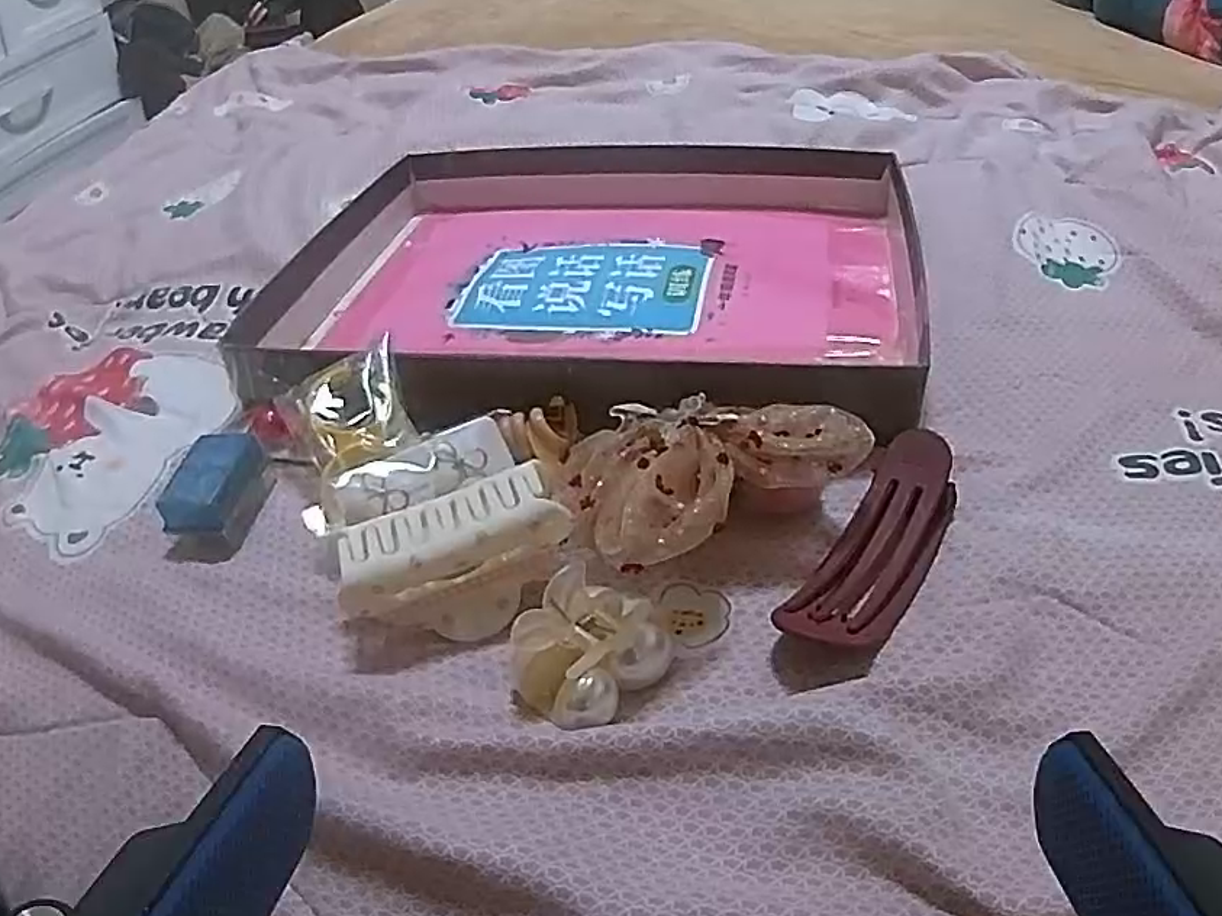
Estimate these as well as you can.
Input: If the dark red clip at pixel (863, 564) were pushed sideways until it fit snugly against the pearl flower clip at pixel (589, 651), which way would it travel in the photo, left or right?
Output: left
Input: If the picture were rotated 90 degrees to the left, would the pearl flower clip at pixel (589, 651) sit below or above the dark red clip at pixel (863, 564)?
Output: below
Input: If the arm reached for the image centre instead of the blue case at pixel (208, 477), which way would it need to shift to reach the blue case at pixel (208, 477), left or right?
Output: left
